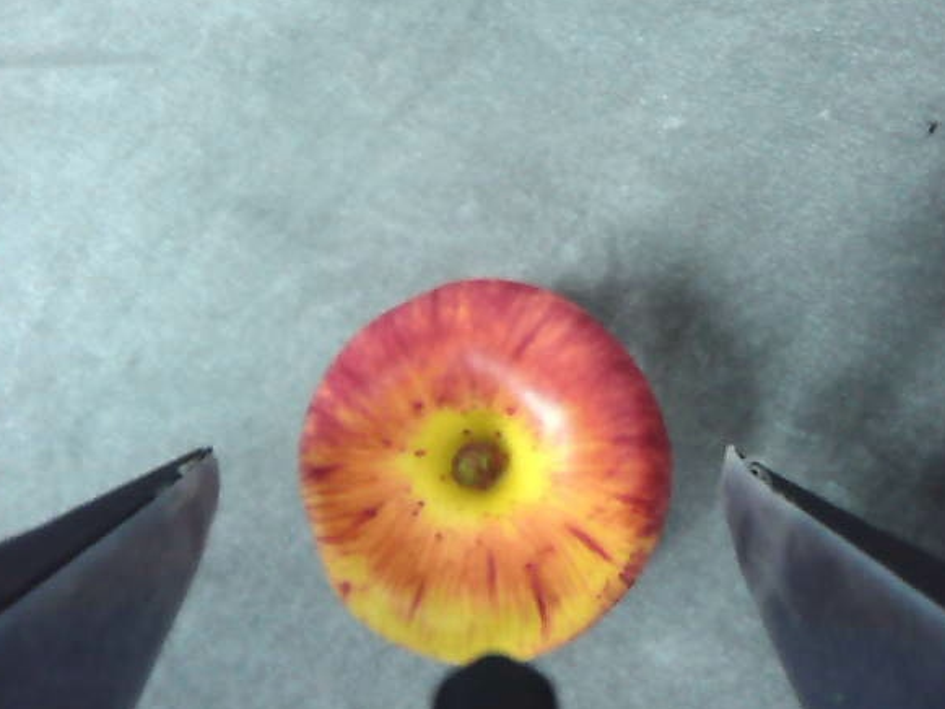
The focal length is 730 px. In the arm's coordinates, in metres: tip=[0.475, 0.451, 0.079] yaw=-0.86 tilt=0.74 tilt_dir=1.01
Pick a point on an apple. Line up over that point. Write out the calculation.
Apple: at (485, 457)
Spot straight below the gripper: (485, 467)
Error right in the image ≈ 0.004 m
Error up in the image ≈ -0.001 m
Image right, in the arm's axes = (cos(yaw), sin(yaw)) = (cos(-0.86), sin(-0.86)) = (0.652, -0.758)
Image up, in the arm's axes = (-sin(yaw), cos(yaw)) = (0.758, 0.652)
Move = error right × image right + error up × image up = 0.004 × (0.652, -0.758) + (-0.001) × (0.758, 0.652) = (0.002, -0.004) m
Target = tip + move = (0.475, 0.451) + (0.002, -0.004) = (0.477, 0.447) m
Length of the move = √(0.002² + (-0.004)²) = 0.004 m
Lined up before moving (within 0.02 m)? 0.004 < 0.02, so yes
